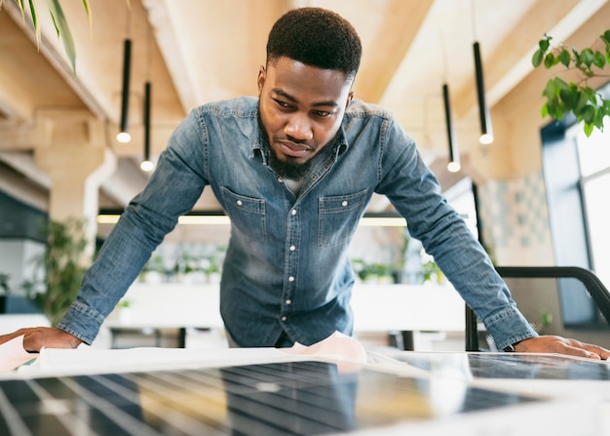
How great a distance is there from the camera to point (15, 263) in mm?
9883

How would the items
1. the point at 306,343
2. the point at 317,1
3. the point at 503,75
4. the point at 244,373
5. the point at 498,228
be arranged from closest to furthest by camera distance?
the point at 244,373
the point at 306,343
the point at 317,1
the point at 503,75
the point at 498,228

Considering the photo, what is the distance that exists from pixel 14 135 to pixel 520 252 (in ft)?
19.1

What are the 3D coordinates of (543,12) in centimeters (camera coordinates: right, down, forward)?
(189, -163, 414)

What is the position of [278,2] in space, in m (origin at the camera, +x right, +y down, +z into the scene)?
(-0.21, -1.68, 4.08)

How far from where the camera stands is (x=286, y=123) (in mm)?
1012

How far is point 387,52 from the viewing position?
482cm

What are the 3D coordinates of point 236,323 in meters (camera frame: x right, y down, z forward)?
(-0.17, 0.26, 1.29)

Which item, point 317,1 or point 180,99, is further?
point 180,99

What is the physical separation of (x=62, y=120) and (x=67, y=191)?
0.85 metres

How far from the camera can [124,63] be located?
360 cm

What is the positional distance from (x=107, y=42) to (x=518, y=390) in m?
5.08

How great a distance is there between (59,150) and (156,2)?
3050 mm

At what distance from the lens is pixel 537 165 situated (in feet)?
17.6

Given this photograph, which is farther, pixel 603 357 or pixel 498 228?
pixel 498 228

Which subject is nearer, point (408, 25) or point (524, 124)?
point (408, 25)

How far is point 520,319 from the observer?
0.95 meters

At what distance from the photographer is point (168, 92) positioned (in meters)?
5.72

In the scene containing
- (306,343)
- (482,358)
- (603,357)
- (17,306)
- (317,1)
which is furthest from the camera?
(17,306)

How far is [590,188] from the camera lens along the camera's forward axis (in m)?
4.87

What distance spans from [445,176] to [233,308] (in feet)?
24.8

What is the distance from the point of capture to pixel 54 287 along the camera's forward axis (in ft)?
16.8

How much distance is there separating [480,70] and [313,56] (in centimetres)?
300
